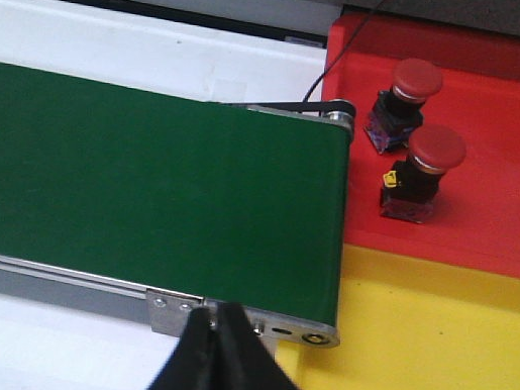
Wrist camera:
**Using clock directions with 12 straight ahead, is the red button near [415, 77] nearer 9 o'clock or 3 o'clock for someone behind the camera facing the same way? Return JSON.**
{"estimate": "3 o'clock"}

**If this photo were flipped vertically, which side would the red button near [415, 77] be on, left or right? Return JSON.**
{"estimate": "right"}

